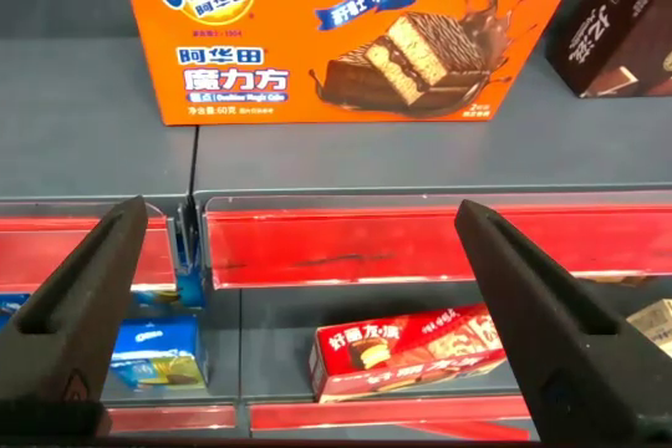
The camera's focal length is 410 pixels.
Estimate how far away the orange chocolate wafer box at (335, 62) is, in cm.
19.1
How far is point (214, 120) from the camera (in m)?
0.212
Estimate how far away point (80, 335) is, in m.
0.079
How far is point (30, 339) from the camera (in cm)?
7.3
